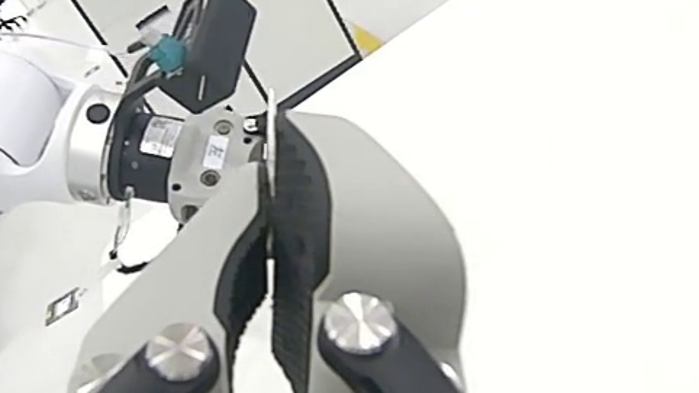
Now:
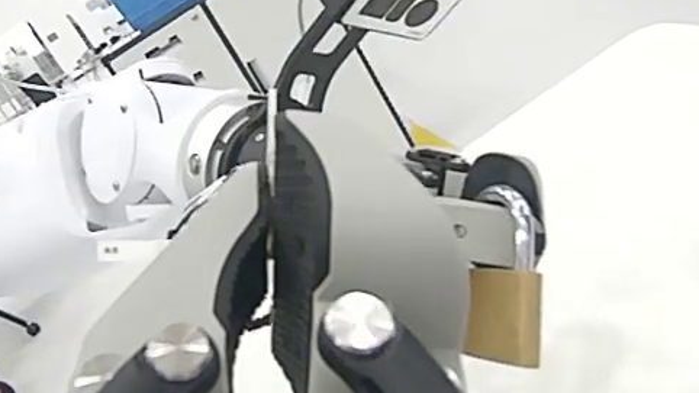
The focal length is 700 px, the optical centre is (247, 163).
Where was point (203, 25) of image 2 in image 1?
out of view
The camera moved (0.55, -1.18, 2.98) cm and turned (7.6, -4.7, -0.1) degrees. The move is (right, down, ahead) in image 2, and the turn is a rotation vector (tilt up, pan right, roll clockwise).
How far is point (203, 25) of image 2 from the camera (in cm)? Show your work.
Same point in image 1: out of view, so can't triangulate
Depth by eye ~ 205.0 cm
